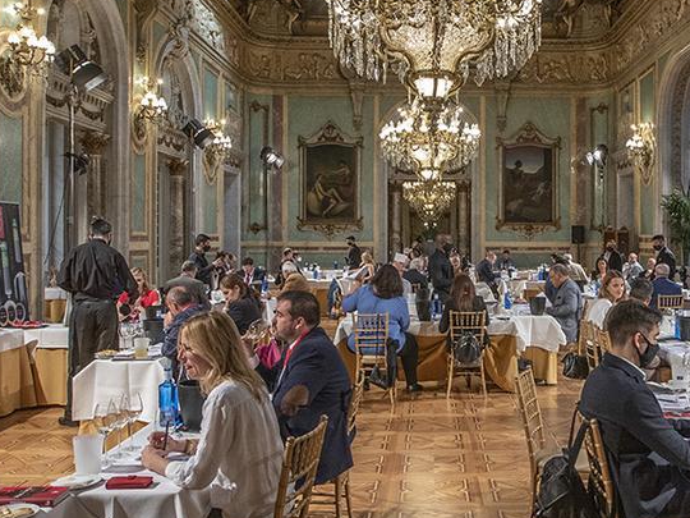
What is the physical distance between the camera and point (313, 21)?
2327cm

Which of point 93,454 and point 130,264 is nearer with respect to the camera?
point 93,454

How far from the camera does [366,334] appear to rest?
30.1ft

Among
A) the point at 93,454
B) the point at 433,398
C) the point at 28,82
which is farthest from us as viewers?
the point at 28,82

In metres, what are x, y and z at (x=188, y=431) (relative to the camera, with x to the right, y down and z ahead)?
(-0.65, 0.73, 3.87)

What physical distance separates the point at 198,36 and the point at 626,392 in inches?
642

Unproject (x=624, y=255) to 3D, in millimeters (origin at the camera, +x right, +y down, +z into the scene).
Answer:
(6386, -87, 19782)

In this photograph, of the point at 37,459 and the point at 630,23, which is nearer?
the point at 37,459

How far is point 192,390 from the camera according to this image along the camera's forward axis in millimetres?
3864

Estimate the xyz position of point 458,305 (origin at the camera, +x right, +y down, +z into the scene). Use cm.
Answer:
(120, 48, 930)

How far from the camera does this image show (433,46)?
9244mm

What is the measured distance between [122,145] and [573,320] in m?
7.88

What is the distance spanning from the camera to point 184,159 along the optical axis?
710 inches

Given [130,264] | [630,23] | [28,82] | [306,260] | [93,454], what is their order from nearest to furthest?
[93,454] → [28,82] → [130,264] → [630,23] → [306,260]

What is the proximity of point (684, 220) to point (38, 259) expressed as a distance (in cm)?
1144

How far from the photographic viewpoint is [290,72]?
23408 millimetres

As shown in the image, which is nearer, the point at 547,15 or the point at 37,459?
the point at 37,459

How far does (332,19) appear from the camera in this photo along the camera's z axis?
35.4 ft

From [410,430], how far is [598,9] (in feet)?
56.7

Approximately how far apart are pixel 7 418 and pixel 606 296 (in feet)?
20.0

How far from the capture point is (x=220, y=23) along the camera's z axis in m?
20.3

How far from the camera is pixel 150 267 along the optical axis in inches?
607

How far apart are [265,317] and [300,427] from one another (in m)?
6.64
